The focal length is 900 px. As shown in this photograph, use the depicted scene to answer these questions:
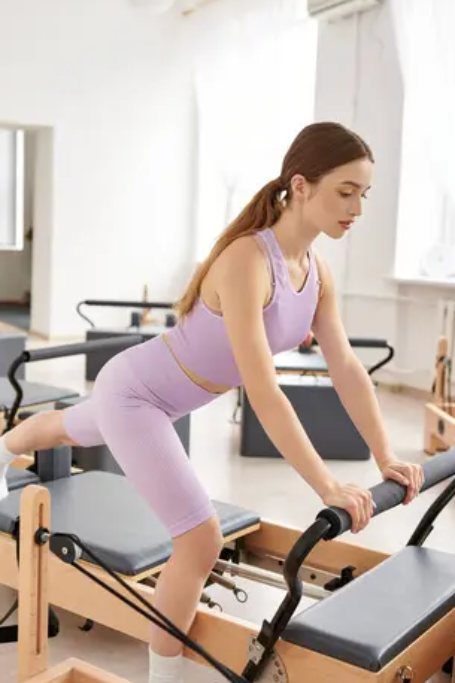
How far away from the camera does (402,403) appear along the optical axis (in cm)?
566

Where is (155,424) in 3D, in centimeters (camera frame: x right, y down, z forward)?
(-13, 15, 165)

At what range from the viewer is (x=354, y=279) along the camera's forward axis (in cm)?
644

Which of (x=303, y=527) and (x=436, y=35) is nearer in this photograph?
(x=303, y=527)

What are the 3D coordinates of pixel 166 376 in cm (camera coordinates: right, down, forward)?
(-11, 6, 166)

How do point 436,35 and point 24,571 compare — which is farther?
point 436,35

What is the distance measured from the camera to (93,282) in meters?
8.32

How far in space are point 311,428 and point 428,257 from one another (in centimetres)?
214

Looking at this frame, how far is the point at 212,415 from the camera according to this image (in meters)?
5.13

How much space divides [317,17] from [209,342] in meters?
5.40

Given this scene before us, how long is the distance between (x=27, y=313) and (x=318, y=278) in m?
8.85

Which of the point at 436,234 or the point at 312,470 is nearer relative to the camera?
the point at 312,470

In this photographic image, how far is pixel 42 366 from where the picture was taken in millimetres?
6438

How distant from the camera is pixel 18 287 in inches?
440

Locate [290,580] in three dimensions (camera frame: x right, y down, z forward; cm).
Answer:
(10, 39, 148)

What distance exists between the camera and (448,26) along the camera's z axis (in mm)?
5243

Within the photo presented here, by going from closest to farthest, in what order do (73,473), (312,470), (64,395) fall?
1. (312,470)
2. (73,473)
3. (64,395)

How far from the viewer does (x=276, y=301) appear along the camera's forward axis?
161 cm

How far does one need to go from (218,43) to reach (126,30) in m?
0.89

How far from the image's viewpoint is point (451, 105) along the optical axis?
525 cm

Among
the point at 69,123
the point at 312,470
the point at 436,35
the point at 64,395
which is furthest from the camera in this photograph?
the point at 69,123

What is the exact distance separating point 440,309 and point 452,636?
3.96 m

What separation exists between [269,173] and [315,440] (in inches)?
156
